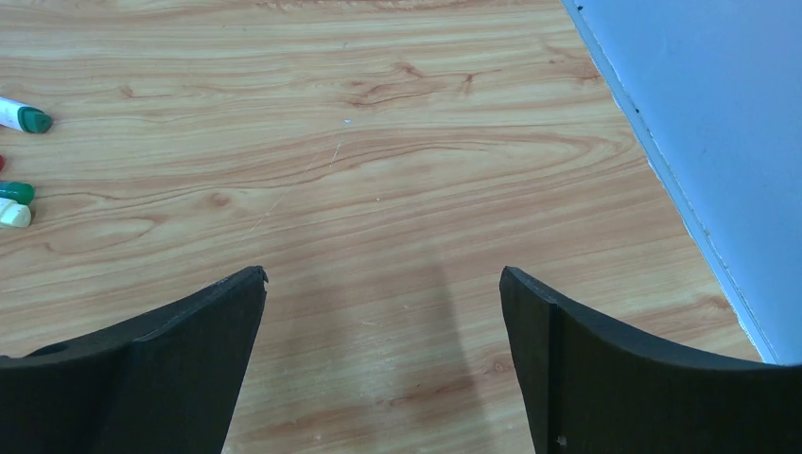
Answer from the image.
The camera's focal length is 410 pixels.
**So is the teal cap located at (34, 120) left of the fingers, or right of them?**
left

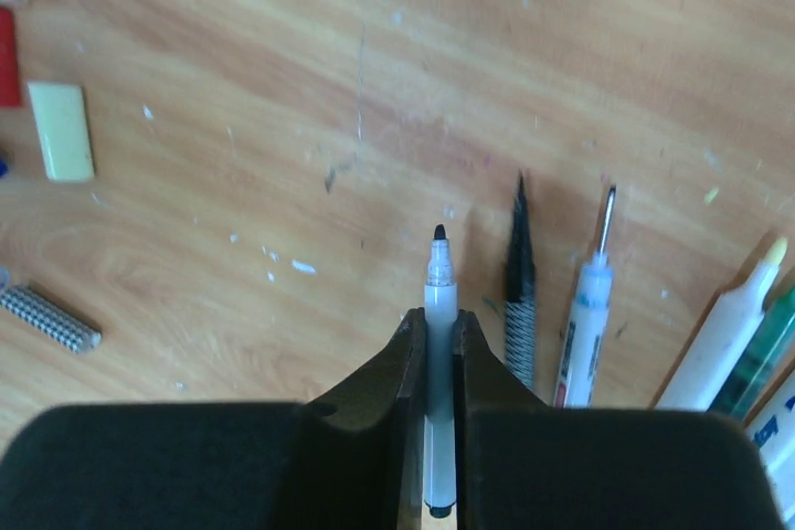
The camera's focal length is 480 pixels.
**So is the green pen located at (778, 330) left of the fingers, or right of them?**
right

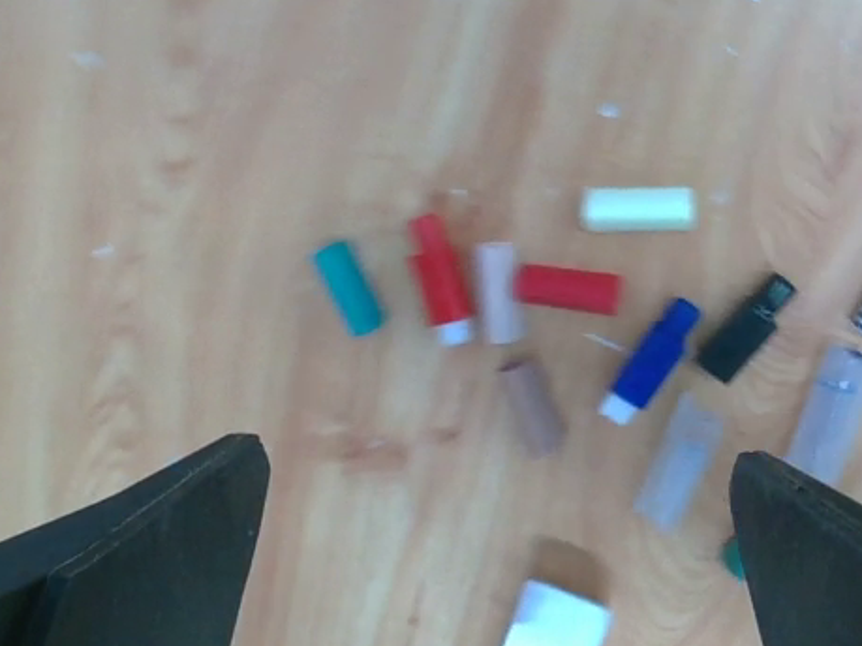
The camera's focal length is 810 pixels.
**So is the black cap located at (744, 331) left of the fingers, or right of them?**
right

